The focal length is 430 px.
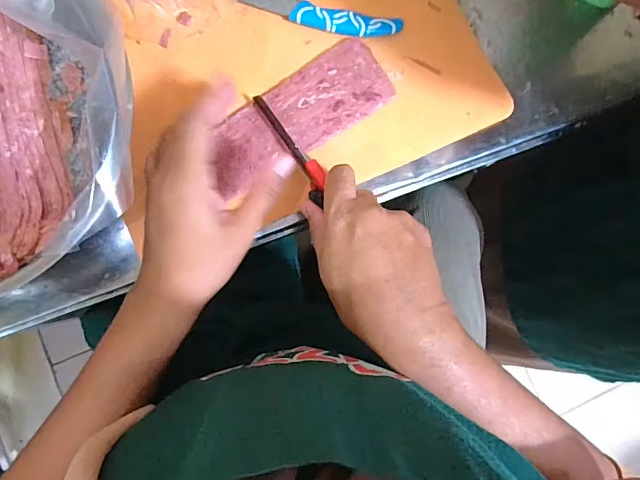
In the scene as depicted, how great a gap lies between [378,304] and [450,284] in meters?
0.285

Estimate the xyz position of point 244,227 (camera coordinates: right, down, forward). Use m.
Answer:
(-0.053, -0.009, 0.292)

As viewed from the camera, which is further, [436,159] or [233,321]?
[233,321]

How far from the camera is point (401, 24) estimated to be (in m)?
0.384

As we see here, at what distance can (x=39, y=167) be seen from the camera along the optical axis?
11.96 inches

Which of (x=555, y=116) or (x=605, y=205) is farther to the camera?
(x=605, y=205)

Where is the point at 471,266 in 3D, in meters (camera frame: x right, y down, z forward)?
(0.185, 0.033, 0.546)

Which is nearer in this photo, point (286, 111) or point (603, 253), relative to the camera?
point (286, 111)

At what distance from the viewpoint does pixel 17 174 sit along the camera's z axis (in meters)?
0.293

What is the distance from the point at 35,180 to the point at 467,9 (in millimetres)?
404

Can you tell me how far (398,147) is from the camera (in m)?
0.378

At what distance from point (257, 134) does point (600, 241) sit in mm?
425

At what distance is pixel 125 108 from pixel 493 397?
0.965 ft

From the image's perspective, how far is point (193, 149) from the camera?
0.888 feet

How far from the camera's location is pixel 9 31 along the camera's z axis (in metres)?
0.307

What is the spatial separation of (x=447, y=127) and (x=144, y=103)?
0.259m

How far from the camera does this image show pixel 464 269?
21.27 inches

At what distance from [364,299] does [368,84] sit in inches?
7.77

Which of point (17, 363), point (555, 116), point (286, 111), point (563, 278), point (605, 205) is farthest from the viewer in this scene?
point (17, 363)

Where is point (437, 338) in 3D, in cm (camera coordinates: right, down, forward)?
(7.1, 6.1, 27.1)

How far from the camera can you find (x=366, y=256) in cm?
28.4

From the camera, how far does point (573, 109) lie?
413 mm

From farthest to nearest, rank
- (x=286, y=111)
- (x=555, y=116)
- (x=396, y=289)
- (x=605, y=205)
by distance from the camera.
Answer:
(x=605, y=205)
(x=555, y=116)
(x=286, y=111)
(x=396, y=289)
